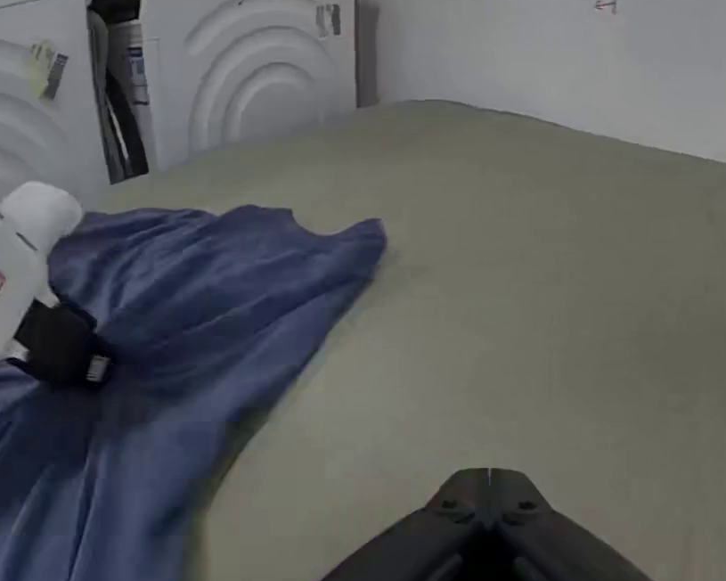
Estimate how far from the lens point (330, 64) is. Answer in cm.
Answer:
I'd say 113.9 centimetres.
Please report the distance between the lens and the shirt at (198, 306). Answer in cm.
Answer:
Approximately 41.4 centimetres.
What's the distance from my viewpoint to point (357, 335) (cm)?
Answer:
37.2 centimetres.
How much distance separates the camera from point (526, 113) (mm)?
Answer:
It's 1059 millimetres away.
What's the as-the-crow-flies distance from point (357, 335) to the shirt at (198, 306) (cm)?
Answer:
About 14.1 centimetres apart.
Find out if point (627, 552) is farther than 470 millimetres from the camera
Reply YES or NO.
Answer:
NO
